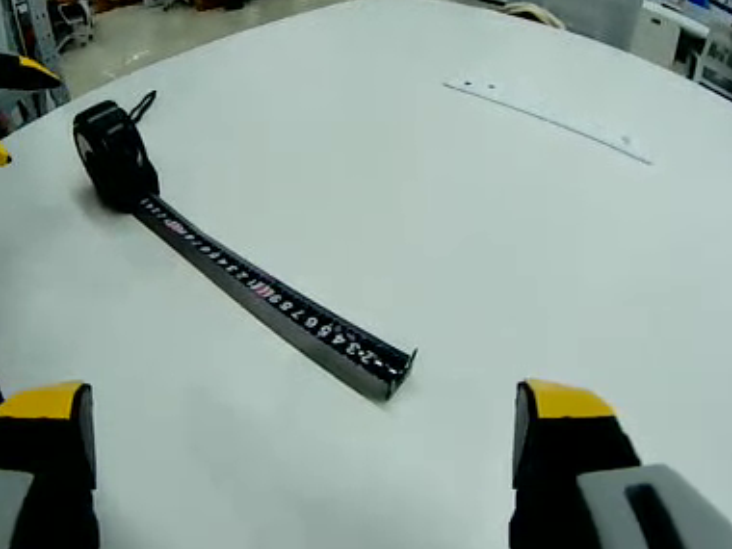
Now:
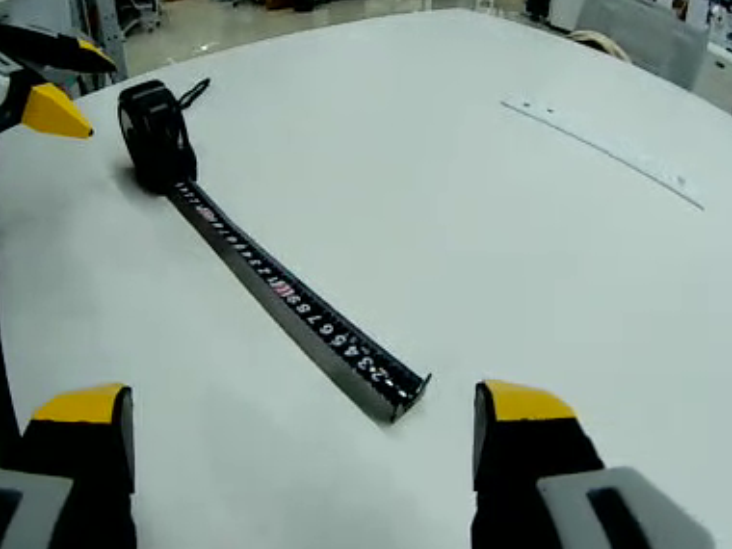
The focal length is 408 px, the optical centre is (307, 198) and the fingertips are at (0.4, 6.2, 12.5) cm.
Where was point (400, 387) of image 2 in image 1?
[390, 366]
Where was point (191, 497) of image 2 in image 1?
[177, 498]
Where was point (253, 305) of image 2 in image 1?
[233, 307]
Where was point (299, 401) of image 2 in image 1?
[285, 392]
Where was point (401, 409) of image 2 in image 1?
[394, 385]
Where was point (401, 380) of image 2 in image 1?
[390, 359]
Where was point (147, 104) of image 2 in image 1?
[104, 126]
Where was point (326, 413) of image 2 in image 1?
[315, 399]
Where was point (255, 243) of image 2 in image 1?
[228, 250]
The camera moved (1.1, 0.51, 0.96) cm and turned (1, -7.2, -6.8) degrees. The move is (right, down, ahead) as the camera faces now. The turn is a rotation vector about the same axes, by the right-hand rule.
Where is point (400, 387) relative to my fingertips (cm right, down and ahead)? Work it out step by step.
Same point in image 1: (390, 366)
Lens distortion: too large to triangulate
Depth by eye ≈ 17.9 cm
Right of the camera ≈ 4.5 cm
Down from the camera ≈ 9.2 cm
Offset = (right, down, depth) - fingertips = (4.5, 9.2, 17.9) - (0.4, 6.2, 12.5) = (4.1, 3.0, 5.4) cm
Between the fingers? no
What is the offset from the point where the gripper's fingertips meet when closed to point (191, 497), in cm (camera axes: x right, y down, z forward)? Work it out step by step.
Same point in image 1: (177, 498)
Lens distortion: too large to triangulate
Depth by eye ≈ 14.5 cm
Right of the camera ≈ -5.3 cm
Down from the camera ≈ 13.8 cm
Offset = (right, down, depth) - fingertips = (-5.3, 13.8, 14.5) - (0.4, 6.2, 12.5) = (-5.7, 7.6, 2.0) cm
Between the fingers? no
